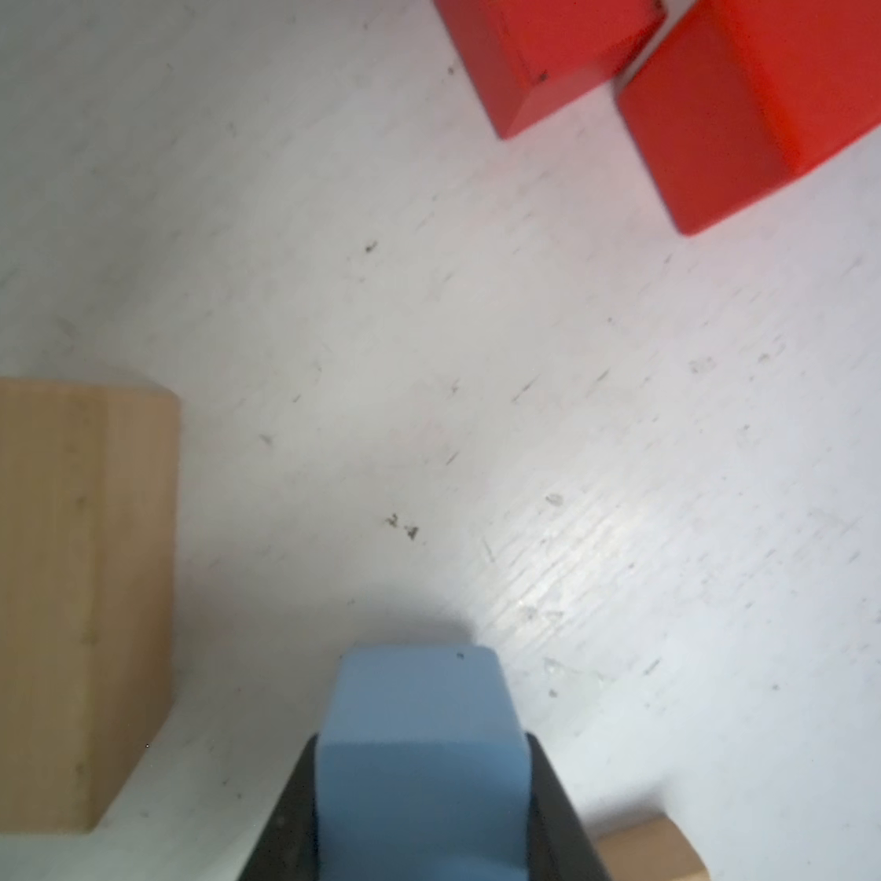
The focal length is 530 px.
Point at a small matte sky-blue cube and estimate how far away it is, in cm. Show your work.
Location: (421, 758)
Endpoints: (316, 794), (530, 794)
Size in pixels = 530 - 316 = 214 px
Physical size: about 3.0 cm
Distance from the camera = focal length * physical size / size in pixels = 530 * 3.0 / 214 = 7.4 cm
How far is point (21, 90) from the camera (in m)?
0.09
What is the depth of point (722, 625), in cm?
11.4
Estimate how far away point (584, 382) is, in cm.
10.6
